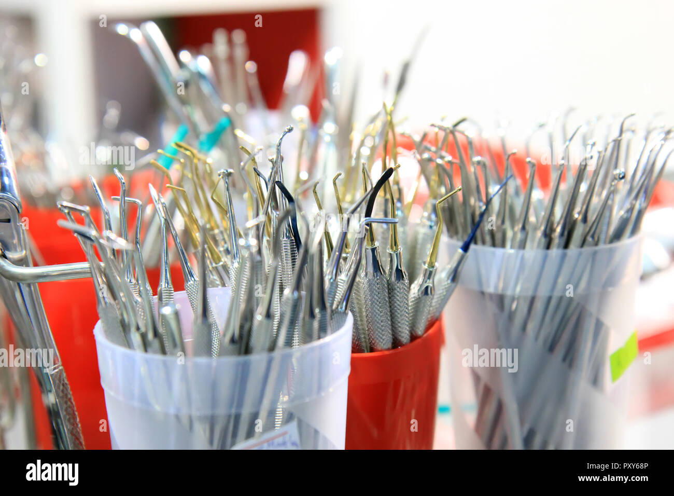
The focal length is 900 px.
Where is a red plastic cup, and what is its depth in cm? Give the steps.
Pixel: (394, 396)
Edges: (367, 449), (438, 322)
Apparent size = √((438 - 367)² + (449 - 322)²) = 145 px
True size ≈ 5.1 cm
Depth = focal length · true size / apparent size = 900 · 5.1 / 145 = 31.7 cm
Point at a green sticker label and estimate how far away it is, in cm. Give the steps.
Pixel: (623, 357)
Edges: (611, 380), (635, 330)
Apparent size = √((635 - 611)² + (380 - 330)²) = 55 px
True size ≈ 2.2 cm
Depth = focal length · true size / apparent size = 900 · 2.2 / 55 = 36.0 cm
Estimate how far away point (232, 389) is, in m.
0.262
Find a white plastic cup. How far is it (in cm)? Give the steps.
Pixel: (227, 393)
Edges: (106, 393), (346, 391)
Apparent size = √((346 - 106)² + (393 - 391)²) = 240 px
True size ≈ 7.1 cm
Depth = focal length · true size / apparent size = 900 · 7.1 / 240 = 26.6 cm
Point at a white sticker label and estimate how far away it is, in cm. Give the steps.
Pixel: (274, 439)
Edges: (232, 449), (298, 435)
Apparent size = √((298 - 232)² + (449 - 435)²) = 67 px
True size ≈ 2.1 cm
Depth = focal length · true size / apparent size = 900 · 2.1 / 67 = 28.2 cm
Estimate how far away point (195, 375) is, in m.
0.260
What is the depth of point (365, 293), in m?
0.305
